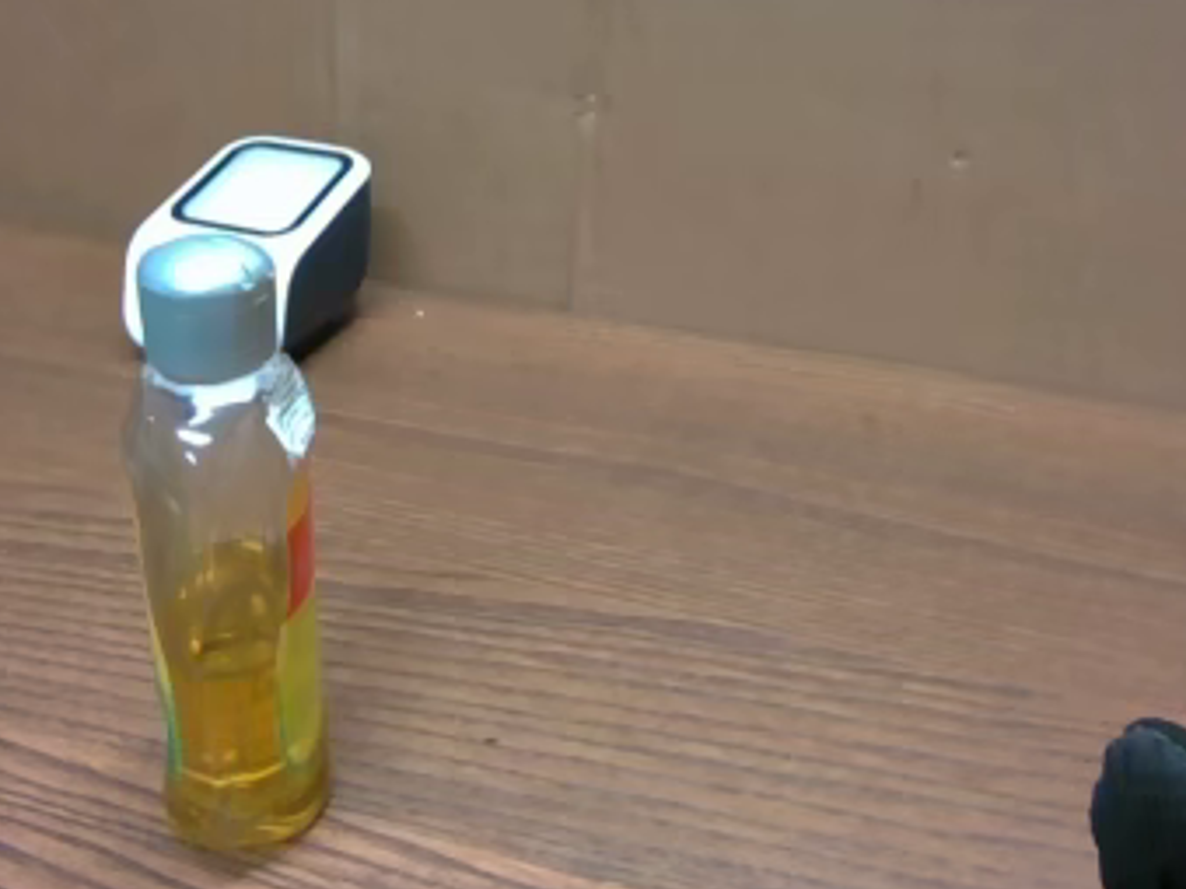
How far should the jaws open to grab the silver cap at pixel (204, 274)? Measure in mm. 30
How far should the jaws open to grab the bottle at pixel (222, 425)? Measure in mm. 40
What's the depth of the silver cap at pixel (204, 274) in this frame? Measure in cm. 25.4
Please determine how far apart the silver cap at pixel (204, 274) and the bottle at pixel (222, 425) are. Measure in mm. 35
